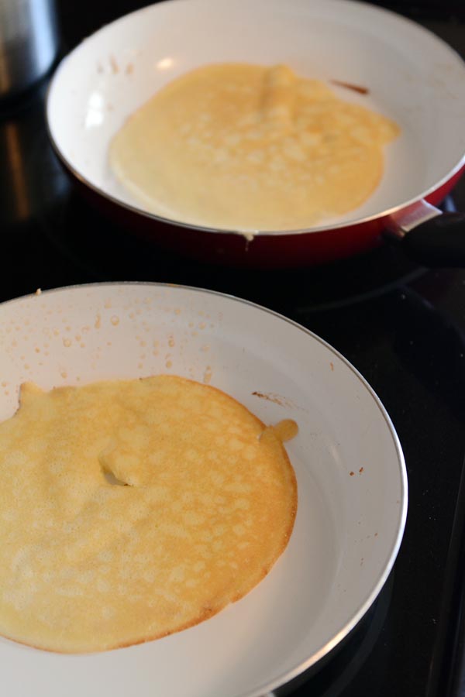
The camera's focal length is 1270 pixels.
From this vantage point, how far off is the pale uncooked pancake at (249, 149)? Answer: 0.817 m
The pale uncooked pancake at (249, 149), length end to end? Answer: 0.175 m
